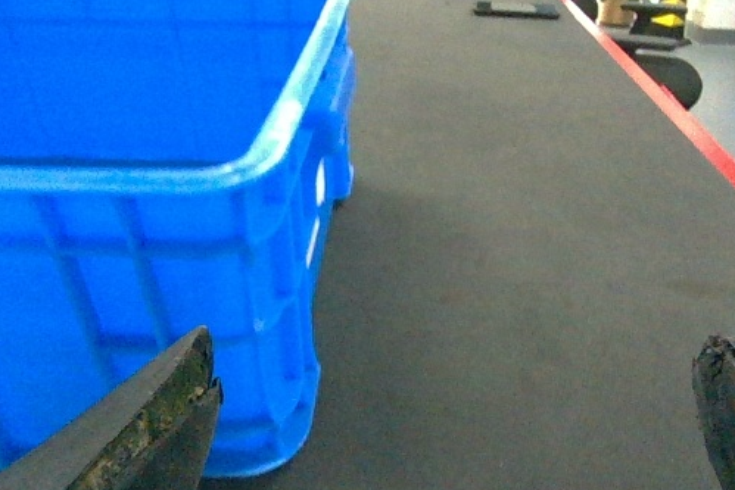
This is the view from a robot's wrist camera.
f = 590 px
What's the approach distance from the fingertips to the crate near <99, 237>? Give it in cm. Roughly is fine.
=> Approximately 10cm.
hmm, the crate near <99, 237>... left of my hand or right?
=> Left, as far as I can tell.
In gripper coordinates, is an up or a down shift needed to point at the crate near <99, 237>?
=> Go down.
